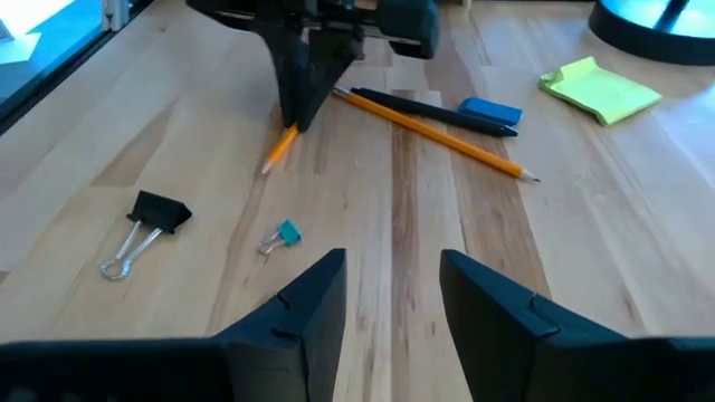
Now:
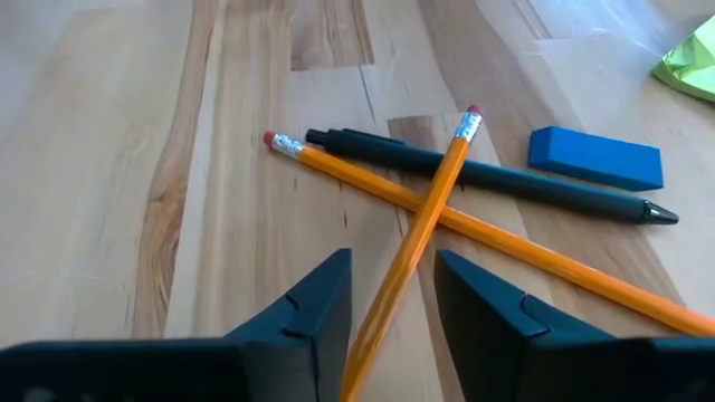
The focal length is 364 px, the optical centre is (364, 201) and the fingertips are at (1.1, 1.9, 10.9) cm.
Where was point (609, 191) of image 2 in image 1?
[489, 121]
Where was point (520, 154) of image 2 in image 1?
[455, 108]
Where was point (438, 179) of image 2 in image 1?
[412, 113]
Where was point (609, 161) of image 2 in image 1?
[495, 111]
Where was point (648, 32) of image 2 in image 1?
[545, 68]
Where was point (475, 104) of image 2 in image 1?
[439, 88]
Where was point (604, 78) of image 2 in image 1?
[514, 85]
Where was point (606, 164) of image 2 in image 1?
[493, 112]
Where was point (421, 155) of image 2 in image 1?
[405, 101]
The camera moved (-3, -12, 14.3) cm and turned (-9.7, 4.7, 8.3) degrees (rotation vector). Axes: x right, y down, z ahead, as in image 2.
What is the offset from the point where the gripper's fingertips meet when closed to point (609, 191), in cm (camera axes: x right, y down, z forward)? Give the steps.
Same point in image 1: (489, 121)
Lens distortion: small
Without the rotation = (489, 121) rotated by (9.7, -4.7, -8.3) degrees = (445, 40)
Disparity in x = 445 - 609 = -164 px
Pixels from centre = 445 - 364 = 81 px
Depth = (focal length × move right - pixels from centre × move ahead) / disparity = (364 × (-3) - 81 × 14.3) / (-164) = (-1092 - 1158.3) / (-164) = -2250.3 / (-164) = 13.7 cm
Right of the camera = (x - centre x) × depth / focal length = (609 - 364) × 13.7 / 364 = 9.2 cm
Down from the camera = (y - centre y) × depth / focal length = (191 - 201) × 13.7 / 364 = -0.4 cm
From the fingertips = (right, down, depth) - fingertips = (9.2, -0.4, 13.7) - (1.1, 1.9, 10.9) = (8.1, -2.3, 2.8) cm
Would closing now pinch that exact spot? no
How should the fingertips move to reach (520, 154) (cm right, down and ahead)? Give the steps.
Same point in image 1: (455, 108)
Lens distortion: small
Without the rotation = (455, 108) rotated by (9.7, -4.7, -8.3) degrees = (409, 30)
Disparity in y = 30 - 154 = -124 px
Pixels from centre = 30 - 201 = -171 px
Depth = (focal length × move down - pixels from centre × move ahead) / disparity = (364 × (-12) - (-171) × 14.3) / (-124) = (-4368 - (-2445.3)) / (-124) = -1922.7 / (-124) = 15.5 cm
Right of the camera = (x - centre x) × depth / focal length = (520 - 364) × 15.5 / 364 = 6.6 cm
Down from the camera = (y - centre y) × depth / focal length = (154 - 201) × 15.5 / 364 = -2.0 cm
From the fingertips = (right, down, depth) - fingertips = (6.6, -2.0, 15.5) - (1.1, 1.9, 10.9) = (5.5, -3.9, 4.6) cm
Would closing now pinch that exact spot? no
